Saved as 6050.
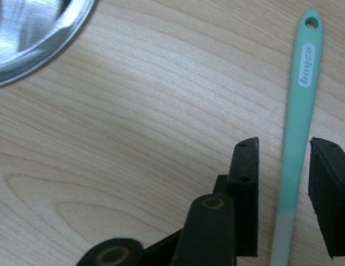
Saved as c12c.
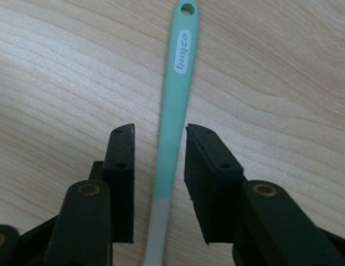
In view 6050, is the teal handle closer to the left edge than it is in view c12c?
no
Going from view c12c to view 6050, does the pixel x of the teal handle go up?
yes
